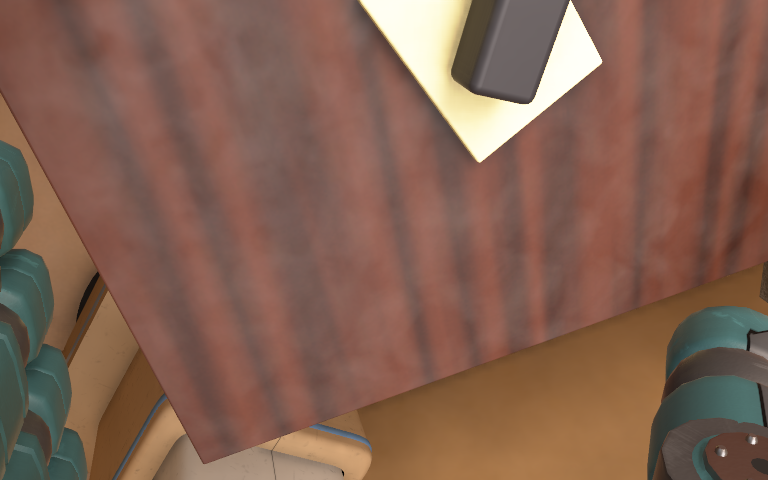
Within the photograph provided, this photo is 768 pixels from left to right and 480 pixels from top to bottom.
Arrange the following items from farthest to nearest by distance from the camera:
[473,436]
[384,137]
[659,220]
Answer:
[473,436]
[659,220]
[384,137]

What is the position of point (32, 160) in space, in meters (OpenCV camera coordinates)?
(-0.593, -0.134, 1.070)

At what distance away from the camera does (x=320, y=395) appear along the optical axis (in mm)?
479

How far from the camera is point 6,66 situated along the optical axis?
32.1 centimetres

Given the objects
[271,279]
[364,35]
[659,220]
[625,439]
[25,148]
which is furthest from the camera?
[625,439]

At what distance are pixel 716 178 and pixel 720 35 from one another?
11.1 centimetres

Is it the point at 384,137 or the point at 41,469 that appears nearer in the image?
the point at 41,469

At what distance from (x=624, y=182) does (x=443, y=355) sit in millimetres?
187

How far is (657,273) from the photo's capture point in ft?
1.68

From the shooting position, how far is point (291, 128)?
376 mm

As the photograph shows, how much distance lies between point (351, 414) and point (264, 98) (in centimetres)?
73.2

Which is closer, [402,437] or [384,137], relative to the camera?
[384,137]

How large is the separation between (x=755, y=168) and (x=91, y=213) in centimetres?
47.3

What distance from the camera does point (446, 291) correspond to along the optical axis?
46.4cm

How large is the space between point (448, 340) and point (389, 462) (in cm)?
97.3

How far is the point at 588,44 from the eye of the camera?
1.280 feet

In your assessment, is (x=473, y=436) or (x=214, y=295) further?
(x=473, y=436)

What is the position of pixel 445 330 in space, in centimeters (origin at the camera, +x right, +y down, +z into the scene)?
(4.7, 6.9, 48.1)

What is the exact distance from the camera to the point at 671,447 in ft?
0.37

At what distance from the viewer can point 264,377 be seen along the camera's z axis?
457 millimetres

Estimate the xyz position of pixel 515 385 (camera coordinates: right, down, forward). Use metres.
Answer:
(0.307, 0.340, 1.481)

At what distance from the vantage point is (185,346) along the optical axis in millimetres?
427

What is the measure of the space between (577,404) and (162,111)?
1259 millimetres
